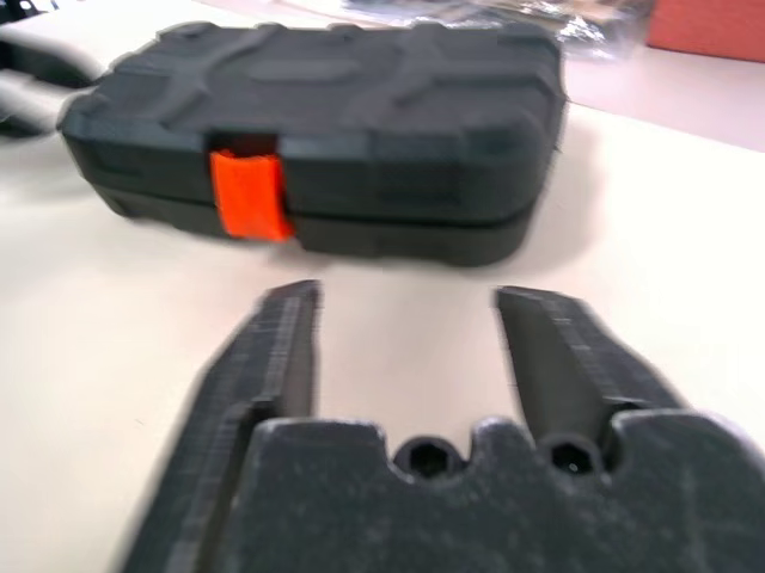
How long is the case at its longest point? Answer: 21.8 centimetres
